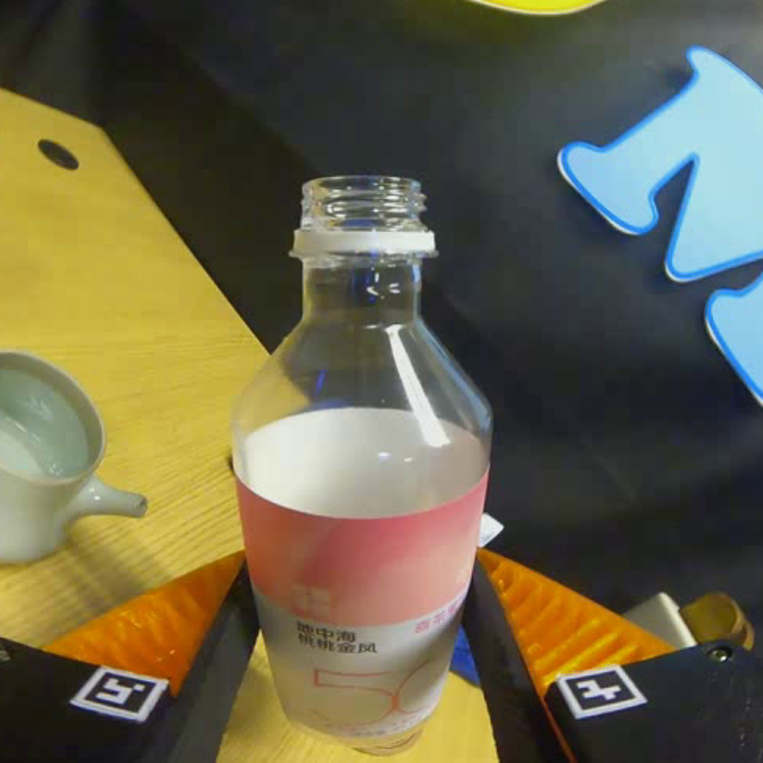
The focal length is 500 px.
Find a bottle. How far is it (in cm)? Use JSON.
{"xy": [364, 420], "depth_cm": 8.7}
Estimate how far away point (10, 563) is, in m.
0.127
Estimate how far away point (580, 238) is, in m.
0.424
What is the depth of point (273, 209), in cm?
49.3
